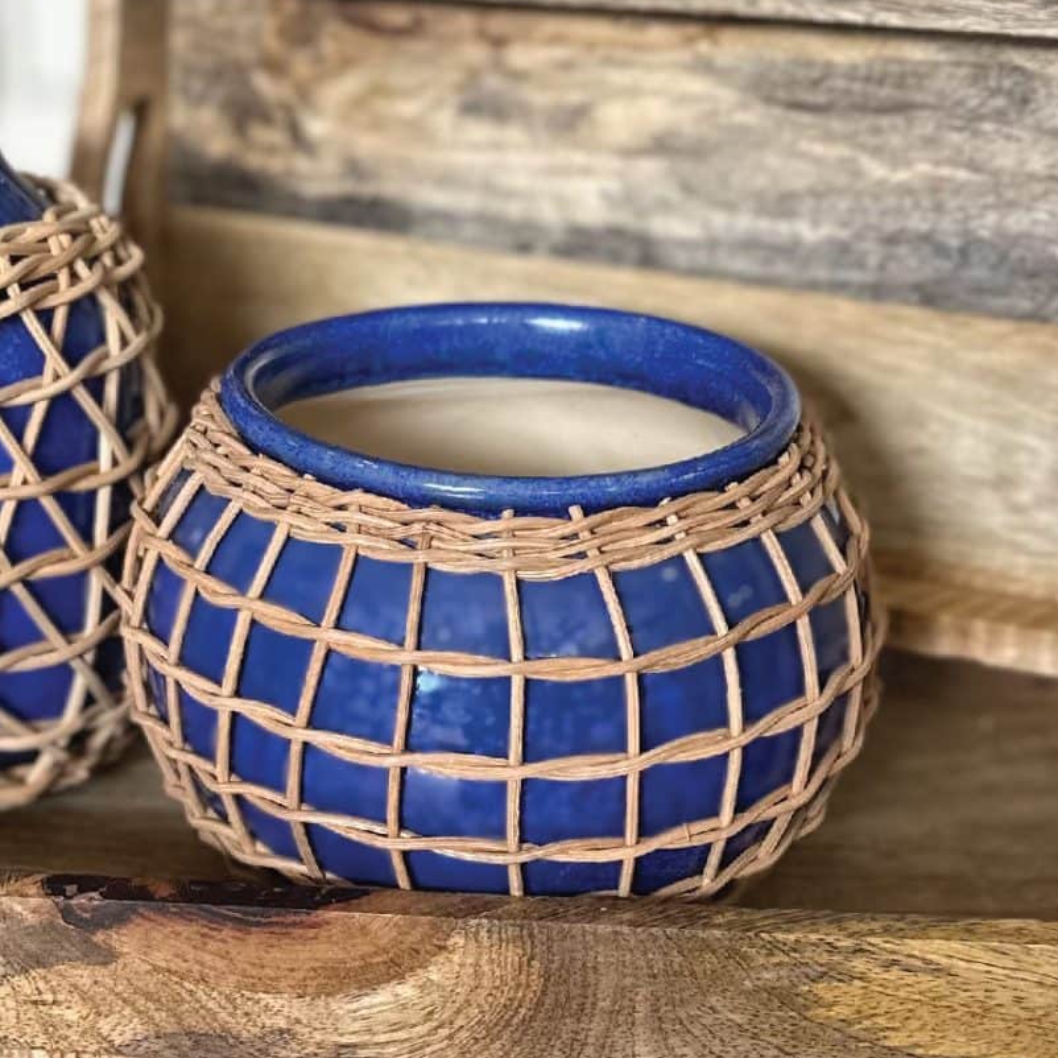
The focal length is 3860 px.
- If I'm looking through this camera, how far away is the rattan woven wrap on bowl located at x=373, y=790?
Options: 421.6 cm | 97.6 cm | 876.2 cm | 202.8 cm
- 97.6 cm
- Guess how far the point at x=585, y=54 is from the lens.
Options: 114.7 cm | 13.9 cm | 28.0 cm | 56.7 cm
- 114.7 cm
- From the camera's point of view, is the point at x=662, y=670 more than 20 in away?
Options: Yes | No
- Yes
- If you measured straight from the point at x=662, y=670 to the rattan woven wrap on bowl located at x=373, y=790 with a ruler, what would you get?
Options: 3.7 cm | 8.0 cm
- 8.0 cm
